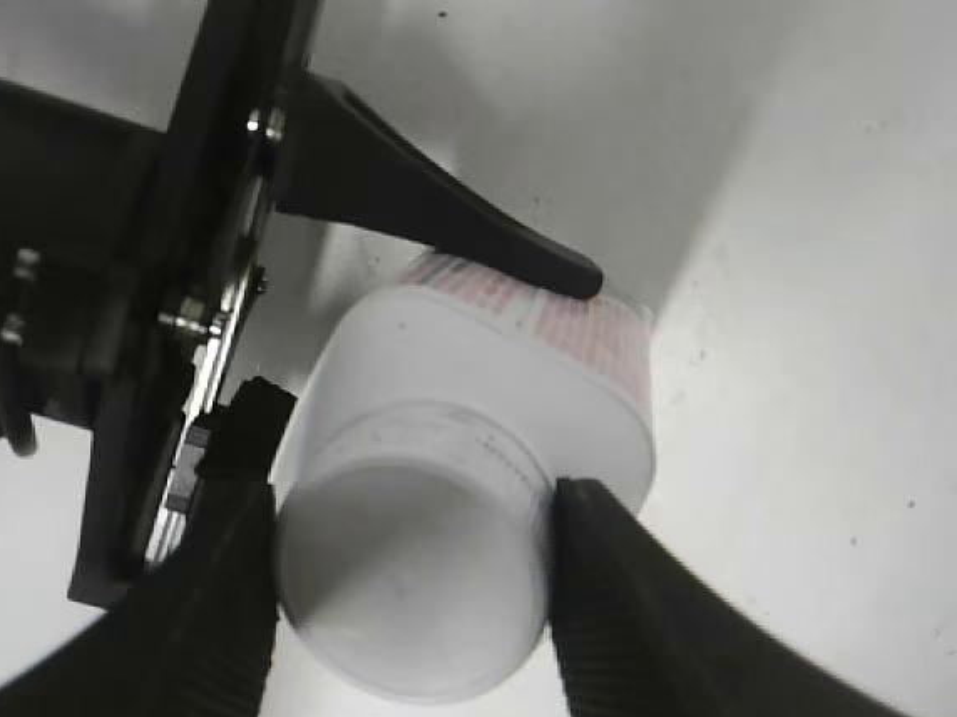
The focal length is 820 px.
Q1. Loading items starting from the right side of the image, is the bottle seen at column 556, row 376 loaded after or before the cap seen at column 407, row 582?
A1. before

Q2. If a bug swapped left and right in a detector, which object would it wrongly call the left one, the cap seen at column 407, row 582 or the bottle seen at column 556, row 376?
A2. the bottle

